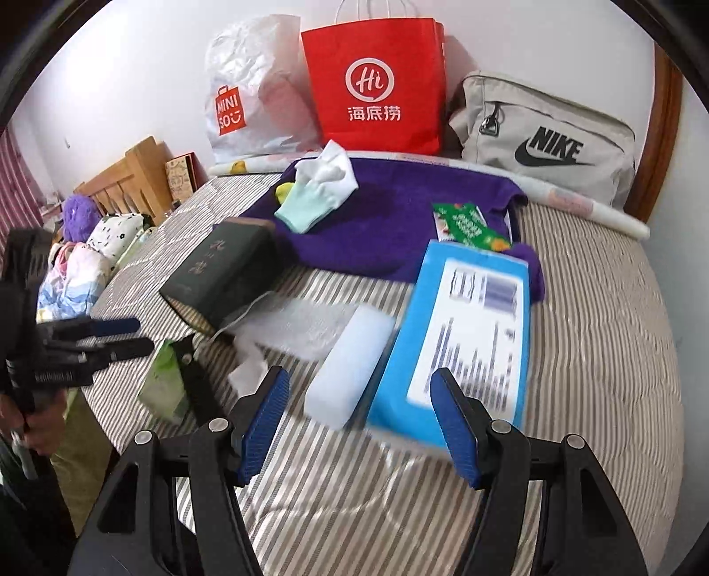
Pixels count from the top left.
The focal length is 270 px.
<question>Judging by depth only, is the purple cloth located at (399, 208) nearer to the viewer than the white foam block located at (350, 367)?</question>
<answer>Nope.</answer>
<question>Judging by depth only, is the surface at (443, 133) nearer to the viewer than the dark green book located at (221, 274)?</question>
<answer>Nope.</answer>
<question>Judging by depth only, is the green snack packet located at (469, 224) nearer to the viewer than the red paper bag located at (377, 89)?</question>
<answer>Yep.</answer>
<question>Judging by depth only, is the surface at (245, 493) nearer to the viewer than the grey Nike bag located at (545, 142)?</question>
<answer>Yep.</answer>
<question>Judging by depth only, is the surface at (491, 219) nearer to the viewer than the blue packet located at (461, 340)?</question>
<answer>Nope.</answer>
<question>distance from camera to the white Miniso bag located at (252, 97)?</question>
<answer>~36.2 cm.</answer>
